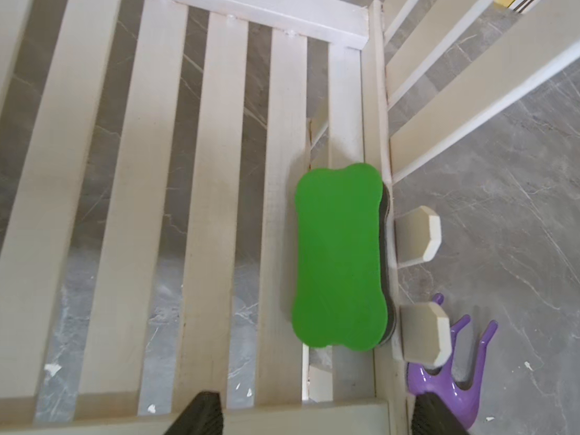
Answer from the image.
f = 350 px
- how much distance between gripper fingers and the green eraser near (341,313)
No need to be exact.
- Around 5 cm.
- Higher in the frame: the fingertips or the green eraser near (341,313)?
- The green eraser near (341,313).
